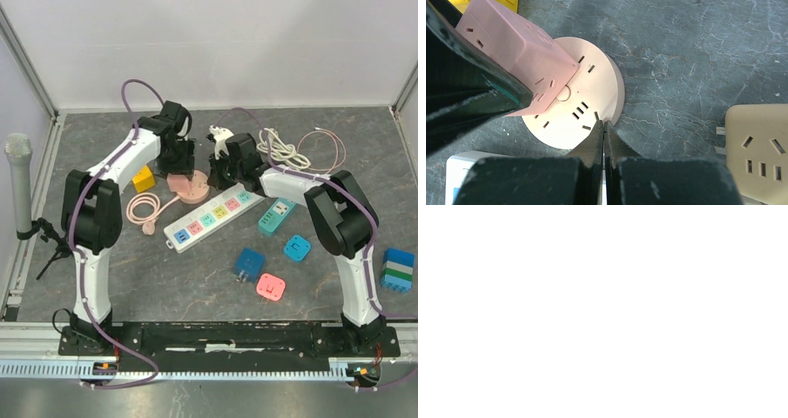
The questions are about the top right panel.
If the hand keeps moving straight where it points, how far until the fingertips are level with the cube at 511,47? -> Approx. 0.4 inches.
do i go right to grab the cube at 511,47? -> No.
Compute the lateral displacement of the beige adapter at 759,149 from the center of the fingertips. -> Right 3.5 inches.
